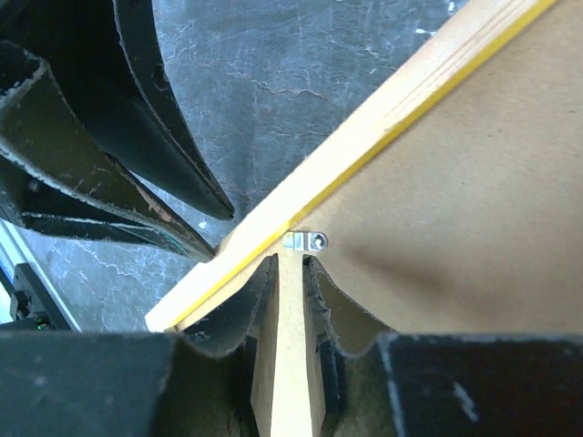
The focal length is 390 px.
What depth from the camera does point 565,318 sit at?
0.376 ft

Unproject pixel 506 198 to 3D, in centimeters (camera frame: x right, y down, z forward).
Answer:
(6.7, -0.6, 12.3)

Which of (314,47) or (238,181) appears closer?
(314,47)

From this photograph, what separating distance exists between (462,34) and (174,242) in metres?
0.133

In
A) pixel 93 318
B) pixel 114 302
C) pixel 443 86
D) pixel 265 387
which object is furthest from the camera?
pixel 93 318

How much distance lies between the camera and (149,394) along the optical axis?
31 mm

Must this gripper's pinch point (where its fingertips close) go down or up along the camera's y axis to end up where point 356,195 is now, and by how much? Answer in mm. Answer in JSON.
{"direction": "up", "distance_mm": 26}

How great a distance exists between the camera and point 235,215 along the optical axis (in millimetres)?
210

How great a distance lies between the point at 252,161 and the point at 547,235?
0.433ft

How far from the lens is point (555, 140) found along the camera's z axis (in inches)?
4.49

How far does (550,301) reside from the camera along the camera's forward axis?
0.117m

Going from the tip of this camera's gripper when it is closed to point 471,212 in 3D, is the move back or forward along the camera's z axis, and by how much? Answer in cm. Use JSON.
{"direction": "back", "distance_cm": 2.0}

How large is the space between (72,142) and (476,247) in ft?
0.423

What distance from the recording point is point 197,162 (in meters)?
0.171

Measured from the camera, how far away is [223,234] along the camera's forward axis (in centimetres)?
21.7

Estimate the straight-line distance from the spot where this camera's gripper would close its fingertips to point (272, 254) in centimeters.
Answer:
3.1

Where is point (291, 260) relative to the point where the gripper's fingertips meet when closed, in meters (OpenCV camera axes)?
(0.000, 0.001, 0.025)

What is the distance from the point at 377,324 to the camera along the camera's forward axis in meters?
0.082

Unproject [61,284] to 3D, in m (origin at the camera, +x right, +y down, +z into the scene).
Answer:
(-0.213, 0.061, 0.364)

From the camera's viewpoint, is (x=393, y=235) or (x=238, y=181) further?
(x=238, y=181)

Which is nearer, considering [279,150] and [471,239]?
[471,239]

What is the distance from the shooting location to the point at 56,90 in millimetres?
100

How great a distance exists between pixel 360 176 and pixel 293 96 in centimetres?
5.7

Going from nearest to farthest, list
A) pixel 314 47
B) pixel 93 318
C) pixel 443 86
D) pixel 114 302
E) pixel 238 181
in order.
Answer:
pixel 443 86
pixel 314 47
pixel 238 181
pixel 114 302
pixel 93 318

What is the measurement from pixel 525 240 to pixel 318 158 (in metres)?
0.075

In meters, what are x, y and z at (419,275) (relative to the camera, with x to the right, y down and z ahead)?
(0.046, 0.020, 0.139)

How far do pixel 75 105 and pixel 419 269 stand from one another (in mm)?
141
